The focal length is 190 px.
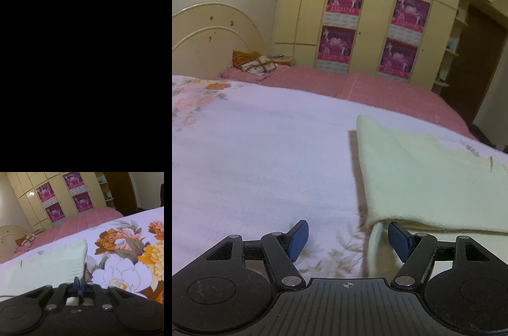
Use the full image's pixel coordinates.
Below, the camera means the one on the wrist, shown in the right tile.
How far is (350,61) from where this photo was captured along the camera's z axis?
211.1 cm

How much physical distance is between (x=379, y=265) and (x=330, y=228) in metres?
0.047

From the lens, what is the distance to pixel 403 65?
207.1 centimetres

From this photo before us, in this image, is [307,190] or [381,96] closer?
[307,190]

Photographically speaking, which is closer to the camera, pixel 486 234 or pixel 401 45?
pixel 486 234

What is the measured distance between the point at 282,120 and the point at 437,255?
0.232 m

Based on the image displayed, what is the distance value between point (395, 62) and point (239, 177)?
242.9 cm

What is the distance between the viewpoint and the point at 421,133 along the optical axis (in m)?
0.292

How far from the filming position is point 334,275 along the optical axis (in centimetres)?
11.7

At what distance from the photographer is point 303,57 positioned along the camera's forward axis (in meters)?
2.099

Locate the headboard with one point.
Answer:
(193,51)

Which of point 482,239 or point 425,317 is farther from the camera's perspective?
point 482,239

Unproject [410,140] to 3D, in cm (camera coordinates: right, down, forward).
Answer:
(10.0, -4.0, 26.1)

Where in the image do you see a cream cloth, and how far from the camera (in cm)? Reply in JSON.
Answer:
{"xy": [439, 181], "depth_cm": 18.9}

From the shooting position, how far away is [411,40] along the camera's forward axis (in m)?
1.833

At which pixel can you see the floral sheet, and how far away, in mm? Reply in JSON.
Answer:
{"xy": [245, 155], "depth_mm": 185}

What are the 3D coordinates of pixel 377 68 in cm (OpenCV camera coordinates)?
(44.7, -124.0, 213.7)

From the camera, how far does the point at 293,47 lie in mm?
2015

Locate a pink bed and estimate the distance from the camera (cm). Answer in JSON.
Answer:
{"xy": [374, 85], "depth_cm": 144.4}

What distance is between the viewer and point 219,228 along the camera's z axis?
12.4 centimetres

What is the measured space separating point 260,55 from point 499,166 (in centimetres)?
191.2
